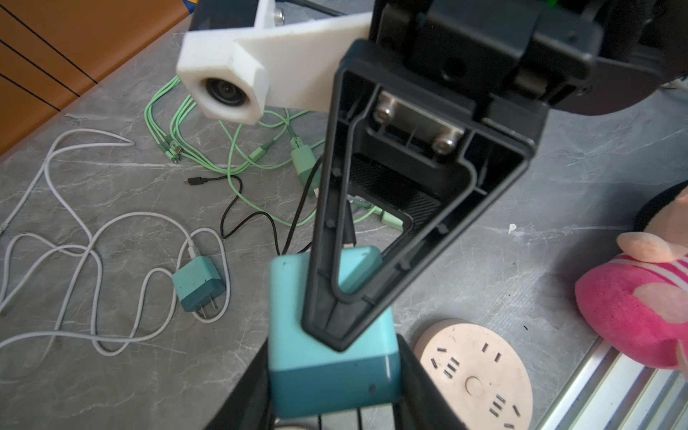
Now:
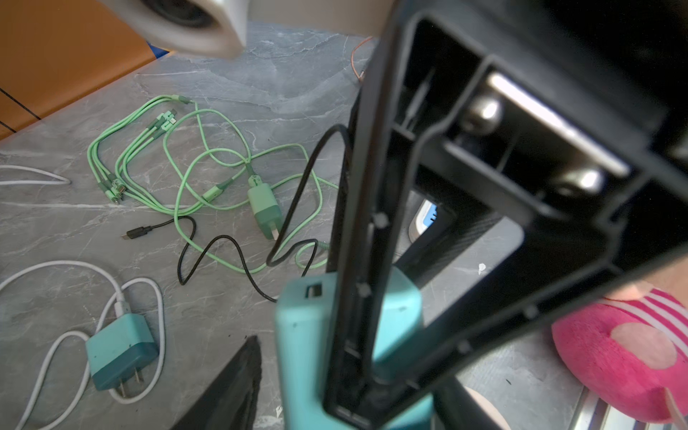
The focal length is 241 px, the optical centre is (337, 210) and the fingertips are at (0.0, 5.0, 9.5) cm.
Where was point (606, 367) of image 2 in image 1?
[623, 319]
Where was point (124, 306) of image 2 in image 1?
[195, 250]
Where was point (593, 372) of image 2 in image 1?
[610, 323]
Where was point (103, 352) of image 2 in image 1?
[185, 284]
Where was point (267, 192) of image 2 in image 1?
[309, 153]
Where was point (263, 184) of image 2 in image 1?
[304, 145]
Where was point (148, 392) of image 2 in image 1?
[221, 315]
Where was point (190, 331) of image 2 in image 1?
[248, 272]
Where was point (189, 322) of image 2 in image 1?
[247, 265]
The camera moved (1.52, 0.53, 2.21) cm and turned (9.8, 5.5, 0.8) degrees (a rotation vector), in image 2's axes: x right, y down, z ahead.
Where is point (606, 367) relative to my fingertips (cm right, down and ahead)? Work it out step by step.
Match in image 1: (623, 319)
Lens distortion: small, but non-square pixels can throw off triangulation
Depth ≈ 18.7 cm
Right of the camera ≈ 20.9 cm
Down from the camera ≈ 11.4 cm
From the fingertips = (right, down, depth) − fingertips = (20.9, 11.4, 18.7) − (0.0, 5.0, 9.5) = (20.9, 6.4, 9.2) cm
If I closed now, would that point be between the fingertips? no
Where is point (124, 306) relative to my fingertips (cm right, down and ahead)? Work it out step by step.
Match in image 1: (195, 250)
Lens distortion: small
With the camera's turn undone = (195, 250) rotated by (-9.8, -5.5, -0.8) degrees = (155, 301)
Disparity in x = 155 − 124 = 31 px
Pixels from centre = 155 − 337 = -182 px
Depth = (focal length × move right − pixels from centre × move ahead) / disparity = (241 × 1.52 − (-182) × 2.21) / 31 = (366.32 − (-402.22)) / 31 = 768.54 / 31 = 24.8 cm
Right of the camera ≈ -21.9 cm
Down from the camera ≈ 9.3 cm
From the fingertips = (right, down, depth) − fingertips = (-21.9, 9.3, 24.8) − (0.0, 5.0, 9.5) = (-21.9, 4.3, 15.3) cm
If I closed now, would that point be between the fingertips? no
